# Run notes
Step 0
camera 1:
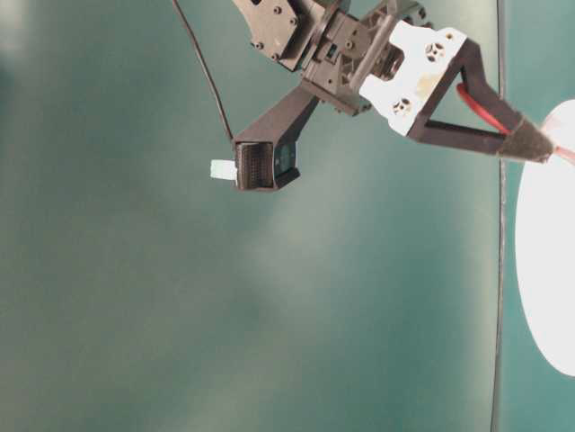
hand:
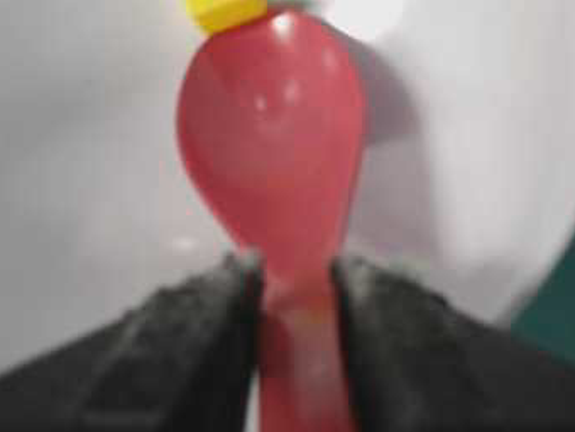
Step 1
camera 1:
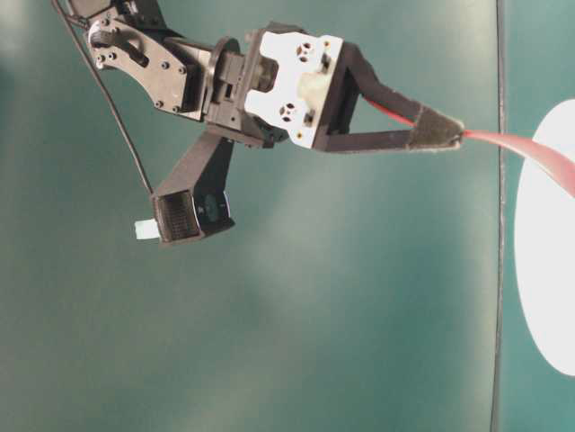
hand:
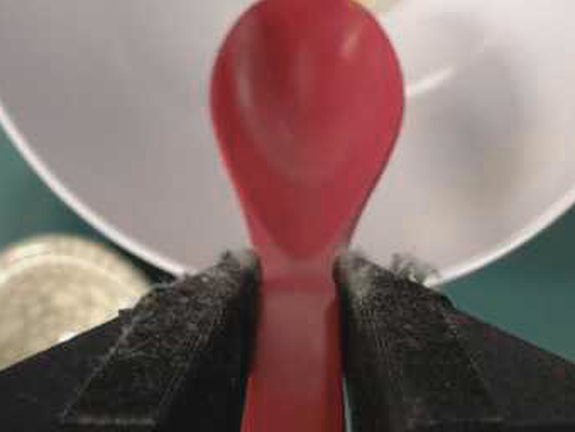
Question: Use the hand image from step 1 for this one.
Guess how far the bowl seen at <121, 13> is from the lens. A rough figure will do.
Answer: 0.25 m

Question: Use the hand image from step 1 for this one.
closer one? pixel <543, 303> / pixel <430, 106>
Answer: pixel <430, 106>

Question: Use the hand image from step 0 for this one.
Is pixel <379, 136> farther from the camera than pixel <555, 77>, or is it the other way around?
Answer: pixel <379, 136>

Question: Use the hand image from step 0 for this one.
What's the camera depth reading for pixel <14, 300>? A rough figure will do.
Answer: 0.21 m

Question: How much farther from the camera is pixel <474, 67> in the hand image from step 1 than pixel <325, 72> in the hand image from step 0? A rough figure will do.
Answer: 0.03 m

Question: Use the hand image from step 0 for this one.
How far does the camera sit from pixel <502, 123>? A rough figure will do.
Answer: 0.19 m

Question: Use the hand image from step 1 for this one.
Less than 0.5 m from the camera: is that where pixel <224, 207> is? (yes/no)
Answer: yes

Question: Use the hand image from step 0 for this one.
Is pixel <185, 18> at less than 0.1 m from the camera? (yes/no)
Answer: no

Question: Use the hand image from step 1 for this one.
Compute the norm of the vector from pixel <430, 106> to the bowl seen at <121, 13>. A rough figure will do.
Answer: 0.07 m

